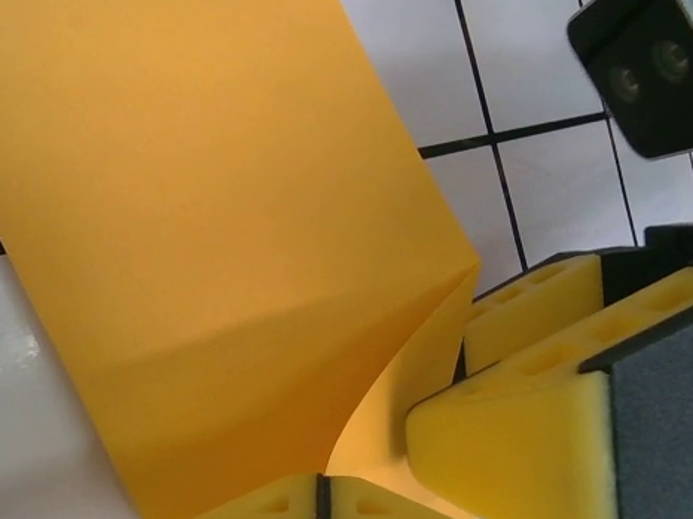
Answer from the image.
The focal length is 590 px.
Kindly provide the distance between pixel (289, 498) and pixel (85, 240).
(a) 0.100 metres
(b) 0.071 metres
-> b
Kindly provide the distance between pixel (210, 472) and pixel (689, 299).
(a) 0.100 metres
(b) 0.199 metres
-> a
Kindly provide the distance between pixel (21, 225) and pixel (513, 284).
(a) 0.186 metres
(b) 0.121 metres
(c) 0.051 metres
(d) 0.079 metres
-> b
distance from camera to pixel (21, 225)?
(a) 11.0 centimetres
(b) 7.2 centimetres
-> a
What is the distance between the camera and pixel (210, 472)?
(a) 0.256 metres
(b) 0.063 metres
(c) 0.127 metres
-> c
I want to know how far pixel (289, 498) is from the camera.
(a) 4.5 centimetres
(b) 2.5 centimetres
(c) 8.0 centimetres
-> c
